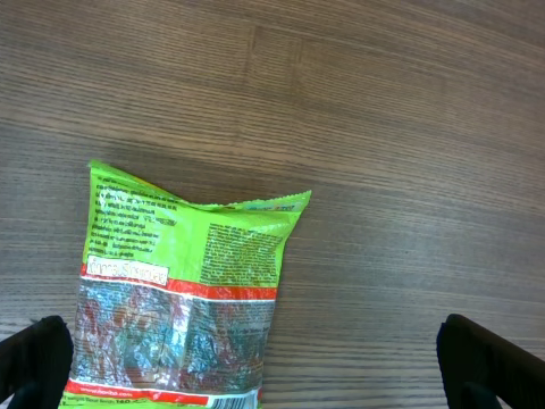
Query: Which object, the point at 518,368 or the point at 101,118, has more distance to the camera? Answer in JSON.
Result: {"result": "point at 101,118"}
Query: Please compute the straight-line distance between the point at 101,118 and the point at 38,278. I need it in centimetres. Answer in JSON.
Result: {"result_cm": 11.1}
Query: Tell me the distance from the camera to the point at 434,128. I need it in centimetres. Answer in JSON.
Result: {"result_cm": 31.5}
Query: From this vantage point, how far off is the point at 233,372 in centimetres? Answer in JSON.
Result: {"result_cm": 24.1}
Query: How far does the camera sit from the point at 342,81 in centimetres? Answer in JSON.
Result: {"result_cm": 28.7}
